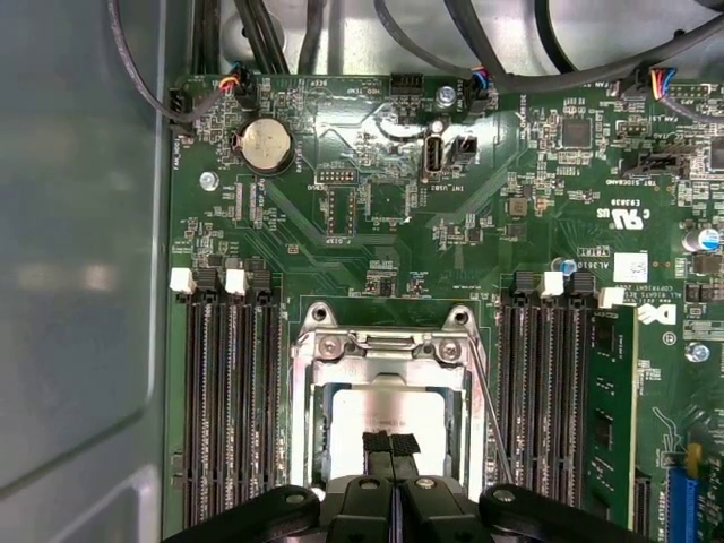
**Checking: how far is the cpu cover near x=384, y=354 from my camera right now? Report lengths in millimeters.**
It's about 172 mm away.

**nearer the camera? the point at x=317, y=501 or the point at x=162, y=74**
The point at x=317, y=501 is the nearer one.

**How far into the scene is the point at x=311, y=505, counting from the camera? Report lengths in millimeters.**
That's 102 mm.

**Is the point at x=668, y=321 in front of the point at x=622, y=398, as seen from the camera?**
no

**What is the direct line distance between the point at x=609, y=260 and the cpu cover near x=384, y=354? Report lengths in millimeters.**
~96 mm

**So how far away from us is the point at x=609, y=260 in this picture? Report lengths in millimeters.**
It's roughly 175 mm from the lens.

**What depth would a depth sensor at the camera report for the point at x=310, y=94? Report lengths in millimeters.**
180 mm or so.

**What's the as-the-crow-flies distance from the point at x=162, y=74 to the point at x=668, y=321? Report lengths in millimeters.**
I'd say 221 mm.

